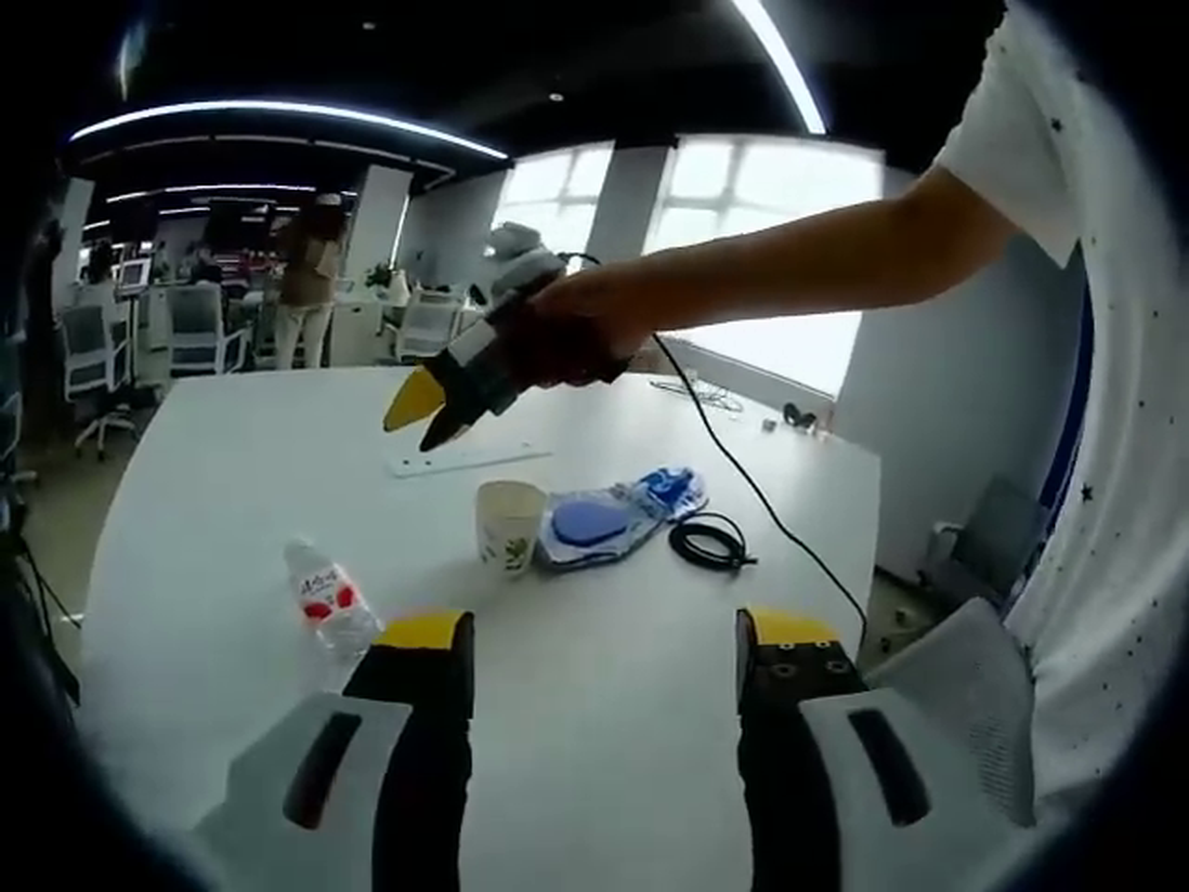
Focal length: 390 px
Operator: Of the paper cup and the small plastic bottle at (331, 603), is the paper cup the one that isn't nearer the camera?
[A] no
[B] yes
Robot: B
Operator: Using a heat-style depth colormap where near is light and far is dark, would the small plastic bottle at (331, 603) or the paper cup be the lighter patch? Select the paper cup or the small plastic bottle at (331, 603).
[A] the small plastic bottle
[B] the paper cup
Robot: A
